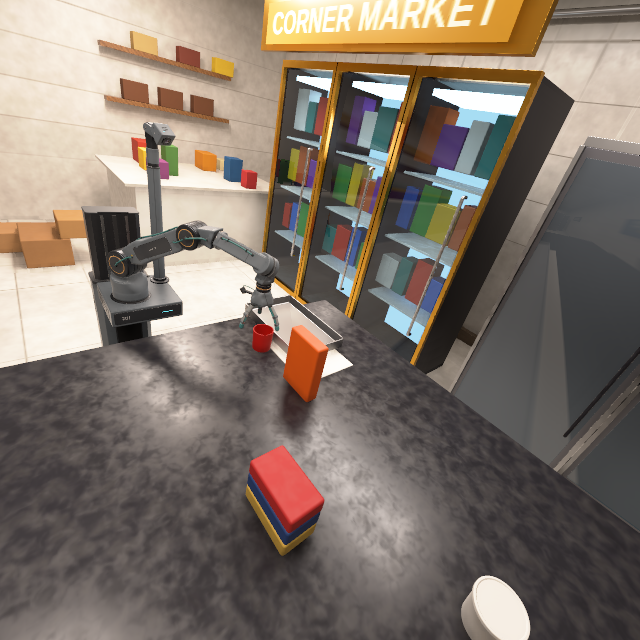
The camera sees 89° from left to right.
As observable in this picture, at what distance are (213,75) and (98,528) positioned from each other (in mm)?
5686

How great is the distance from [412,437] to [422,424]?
8.8cm

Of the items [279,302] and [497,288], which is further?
[497,288]

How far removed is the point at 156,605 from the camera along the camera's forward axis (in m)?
0.65

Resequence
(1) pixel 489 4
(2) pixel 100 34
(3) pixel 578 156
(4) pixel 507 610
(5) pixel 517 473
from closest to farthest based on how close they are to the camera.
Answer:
(4) pixel 507 610 < (5) pixel 517 473 < (1) pixel 489 4 < (3) pixel 578 156 < (2) pixel 100 34

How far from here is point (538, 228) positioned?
200.2cm

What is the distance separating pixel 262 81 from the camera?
17.223 feet

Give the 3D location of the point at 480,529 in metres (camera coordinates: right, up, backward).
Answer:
(0.450, -0.587, -0.912)

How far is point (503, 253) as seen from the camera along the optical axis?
339.2 centimetres

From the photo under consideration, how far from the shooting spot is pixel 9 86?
11.968 ft

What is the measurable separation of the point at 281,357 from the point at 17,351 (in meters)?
2.26

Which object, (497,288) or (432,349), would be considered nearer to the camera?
(432,349)

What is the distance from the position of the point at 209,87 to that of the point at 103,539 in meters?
5.82

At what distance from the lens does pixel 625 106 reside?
99.46 inches

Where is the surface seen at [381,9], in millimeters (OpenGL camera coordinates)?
(391, 1975, -2070)

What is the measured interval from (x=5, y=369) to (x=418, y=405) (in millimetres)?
1444

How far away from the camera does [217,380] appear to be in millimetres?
1198

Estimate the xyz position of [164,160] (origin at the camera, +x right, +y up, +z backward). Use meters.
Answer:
(-1.764, 1.809, -3.691)

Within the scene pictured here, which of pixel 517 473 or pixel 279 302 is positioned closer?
pixel 517 473

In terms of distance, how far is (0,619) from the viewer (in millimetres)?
589

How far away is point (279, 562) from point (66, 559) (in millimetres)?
445

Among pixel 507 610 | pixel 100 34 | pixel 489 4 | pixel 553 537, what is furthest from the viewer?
pixel 100 34

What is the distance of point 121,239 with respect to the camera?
5.009 ft
